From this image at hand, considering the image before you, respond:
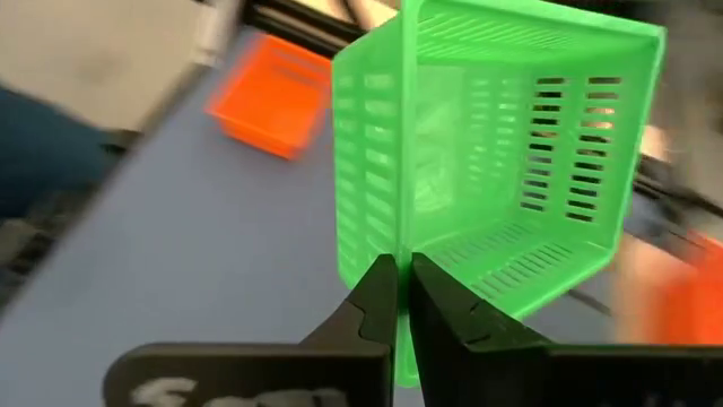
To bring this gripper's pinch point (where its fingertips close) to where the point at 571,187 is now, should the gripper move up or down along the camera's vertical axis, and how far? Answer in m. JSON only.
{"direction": "up", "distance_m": 0.030}

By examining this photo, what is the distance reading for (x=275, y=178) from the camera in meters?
0.470

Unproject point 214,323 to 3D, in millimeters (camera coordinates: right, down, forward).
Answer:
(-156, 123, 378)

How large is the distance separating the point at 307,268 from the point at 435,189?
0.258 metres

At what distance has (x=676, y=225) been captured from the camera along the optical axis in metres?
0.564

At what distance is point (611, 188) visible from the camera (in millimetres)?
203

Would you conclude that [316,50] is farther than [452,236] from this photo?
Yes

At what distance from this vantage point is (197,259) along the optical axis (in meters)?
0.404

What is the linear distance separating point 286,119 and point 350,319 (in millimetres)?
480

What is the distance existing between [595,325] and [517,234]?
1.131 ft

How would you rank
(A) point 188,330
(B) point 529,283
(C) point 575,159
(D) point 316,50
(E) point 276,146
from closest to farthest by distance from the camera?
(B) point 529,283 < (C) point 575,159 < (A) point 188,330 < (E) point 276,146 < (D) point 316,50

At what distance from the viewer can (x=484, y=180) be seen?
0.729 feet

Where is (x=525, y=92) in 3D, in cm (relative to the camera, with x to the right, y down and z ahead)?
(9.7, -6.8, 21.9)

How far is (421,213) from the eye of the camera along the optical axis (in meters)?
0.203

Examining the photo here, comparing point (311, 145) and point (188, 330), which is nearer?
point (188, 330)

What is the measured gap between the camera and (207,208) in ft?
1.421

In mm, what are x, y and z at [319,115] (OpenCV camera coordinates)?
(-63, -124, 510)

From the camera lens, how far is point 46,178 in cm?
40.4

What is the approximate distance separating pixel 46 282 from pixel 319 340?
0.438 m

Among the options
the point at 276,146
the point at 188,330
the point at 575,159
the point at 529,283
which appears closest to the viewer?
the point at 529,283

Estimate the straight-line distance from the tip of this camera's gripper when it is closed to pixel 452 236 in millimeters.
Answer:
114

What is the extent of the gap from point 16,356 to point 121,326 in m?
0.083

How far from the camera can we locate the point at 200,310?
0.382 m

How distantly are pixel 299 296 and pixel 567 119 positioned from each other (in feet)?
1.026

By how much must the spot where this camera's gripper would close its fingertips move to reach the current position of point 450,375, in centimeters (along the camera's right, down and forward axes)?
(0.5, 1.2, -4.4)

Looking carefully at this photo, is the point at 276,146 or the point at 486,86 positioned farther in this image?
the point at 276,146

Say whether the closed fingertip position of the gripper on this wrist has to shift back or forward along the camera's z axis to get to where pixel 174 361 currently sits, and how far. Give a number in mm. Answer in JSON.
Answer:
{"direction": "back", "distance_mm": 74}
